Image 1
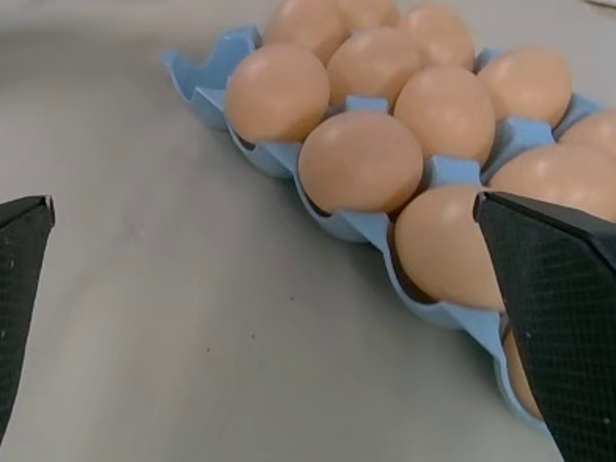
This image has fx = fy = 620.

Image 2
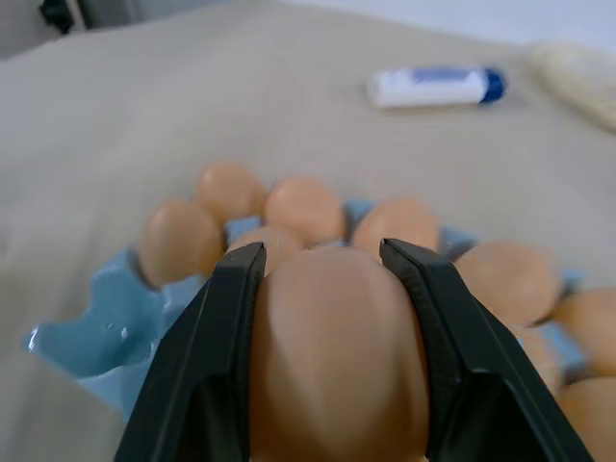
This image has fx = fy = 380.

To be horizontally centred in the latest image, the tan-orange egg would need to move right.
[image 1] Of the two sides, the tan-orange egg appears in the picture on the right.
